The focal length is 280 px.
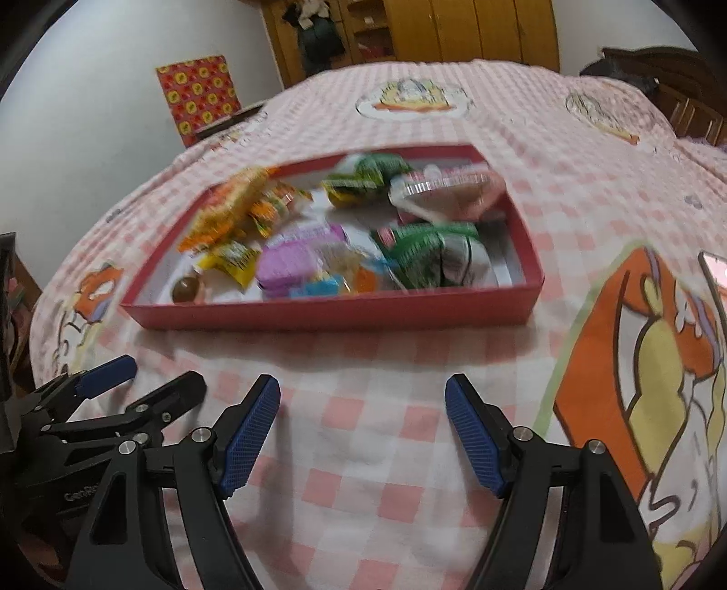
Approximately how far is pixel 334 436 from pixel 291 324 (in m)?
0.061

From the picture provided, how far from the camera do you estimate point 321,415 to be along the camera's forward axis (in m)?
0.121

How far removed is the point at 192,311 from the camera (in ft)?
0.462

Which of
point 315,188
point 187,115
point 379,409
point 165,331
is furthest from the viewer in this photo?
point 187,115

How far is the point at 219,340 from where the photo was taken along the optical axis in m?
0.157

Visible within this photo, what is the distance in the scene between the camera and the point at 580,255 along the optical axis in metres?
0.136

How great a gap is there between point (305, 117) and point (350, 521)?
2.246 ft

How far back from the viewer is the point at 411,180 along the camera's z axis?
16.6 cm

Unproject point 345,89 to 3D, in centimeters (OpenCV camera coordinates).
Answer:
(-5.3, -60.3, 61.0)

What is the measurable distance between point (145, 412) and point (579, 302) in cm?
22.1

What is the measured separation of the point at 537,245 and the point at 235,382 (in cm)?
20.1

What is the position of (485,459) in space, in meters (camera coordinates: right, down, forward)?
(0.037, 0.046, 0.069)

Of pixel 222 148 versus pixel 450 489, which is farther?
pixel 222 148

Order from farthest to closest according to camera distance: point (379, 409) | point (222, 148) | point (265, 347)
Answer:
1. point (222, 148)
2. point (265, 347)
3. point (379, 409)

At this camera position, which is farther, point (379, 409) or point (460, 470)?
point (379, 409)

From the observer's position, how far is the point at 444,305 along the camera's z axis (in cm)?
11.6

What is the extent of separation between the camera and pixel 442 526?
0.080 m

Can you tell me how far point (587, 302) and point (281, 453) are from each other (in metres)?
0.178

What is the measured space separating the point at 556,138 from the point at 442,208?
1.264 ft

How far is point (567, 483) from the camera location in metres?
0.054

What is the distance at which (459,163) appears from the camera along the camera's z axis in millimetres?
217

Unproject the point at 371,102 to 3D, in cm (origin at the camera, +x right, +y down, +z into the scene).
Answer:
(1.6, -48.7, 54.2)

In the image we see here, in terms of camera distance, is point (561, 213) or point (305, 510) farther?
point (561, 213)
